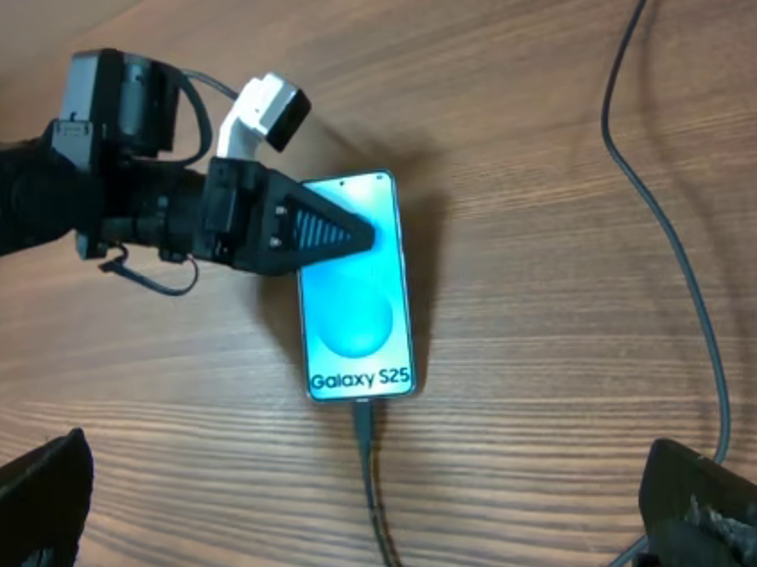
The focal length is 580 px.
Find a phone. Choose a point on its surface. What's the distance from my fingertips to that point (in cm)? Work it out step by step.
Where the fingertips would meet: pixel (364, 467), depth ≈ 9.5 cm
Phone: pixel (354, 287), depth ≈ 37.3 cm
Ahead = object depth − fingertip depth = 37.3 − 9.5 = 27.8 cm
Right of the fingertips ≈ -0.7 cm
Down from the fingertips ≈ -1.3 cm
Distance = √(ahead² + right² + down²) = √(27.8² + (-0.7)² + (-1.3)²) = 27.8 cm
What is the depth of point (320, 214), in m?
0.348
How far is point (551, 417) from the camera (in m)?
0.317
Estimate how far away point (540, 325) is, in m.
0.336
